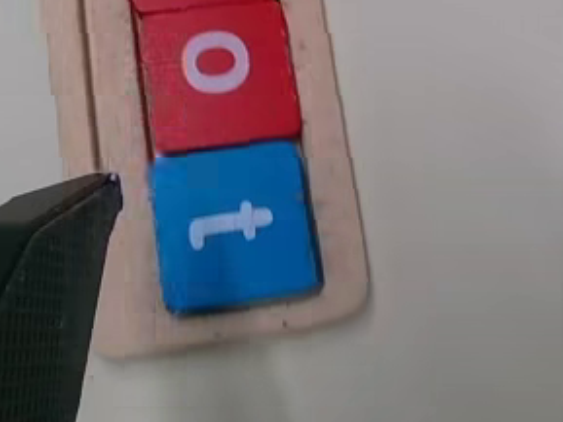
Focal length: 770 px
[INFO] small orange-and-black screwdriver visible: No
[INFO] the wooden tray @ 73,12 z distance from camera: 15.0 cm
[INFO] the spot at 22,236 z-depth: 7.6 cm
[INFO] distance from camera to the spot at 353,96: 15.1 cm
